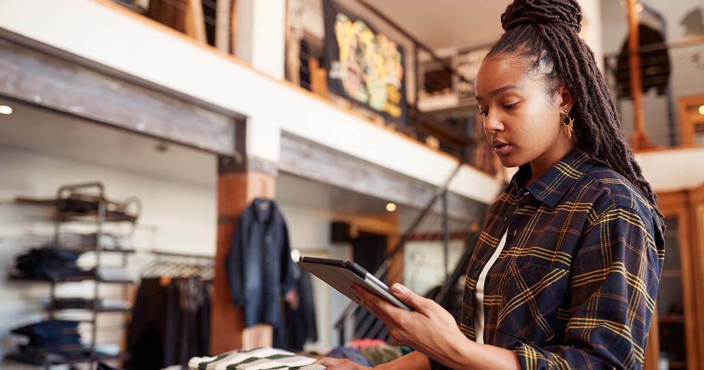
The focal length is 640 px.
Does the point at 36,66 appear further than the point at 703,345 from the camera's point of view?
No

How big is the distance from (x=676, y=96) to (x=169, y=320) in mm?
7308

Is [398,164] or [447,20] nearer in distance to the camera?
[398,164]

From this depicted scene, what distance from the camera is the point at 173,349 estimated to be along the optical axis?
5664 mm

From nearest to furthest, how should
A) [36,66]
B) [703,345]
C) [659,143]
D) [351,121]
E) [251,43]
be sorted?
[36,66], [251,43], [351,121], [703,345], [659,143]

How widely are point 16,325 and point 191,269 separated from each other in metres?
1.95

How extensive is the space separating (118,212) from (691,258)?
221 inches

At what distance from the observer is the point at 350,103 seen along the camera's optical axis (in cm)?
523

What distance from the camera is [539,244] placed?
0.95 meters

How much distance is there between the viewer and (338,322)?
482 centimetres

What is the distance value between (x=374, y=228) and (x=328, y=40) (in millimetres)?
5166

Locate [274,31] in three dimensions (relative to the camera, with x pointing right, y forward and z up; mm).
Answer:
(-533, 4402, 1053)

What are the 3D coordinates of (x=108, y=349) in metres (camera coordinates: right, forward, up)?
(-1.95, 5.14, -1.31)

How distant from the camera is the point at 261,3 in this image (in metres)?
4.30

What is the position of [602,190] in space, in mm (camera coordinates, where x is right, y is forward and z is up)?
(357, 914, -8)

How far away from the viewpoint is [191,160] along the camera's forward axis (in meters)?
5.56

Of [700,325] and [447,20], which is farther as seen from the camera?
[447,20]

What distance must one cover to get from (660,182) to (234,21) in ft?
16.3

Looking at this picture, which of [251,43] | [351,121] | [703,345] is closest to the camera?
[251,43]

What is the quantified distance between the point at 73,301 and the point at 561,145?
492 centimetres

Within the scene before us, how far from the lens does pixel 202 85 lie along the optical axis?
375cm

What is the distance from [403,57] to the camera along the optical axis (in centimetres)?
604

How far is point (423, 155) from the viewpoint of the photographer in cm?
641
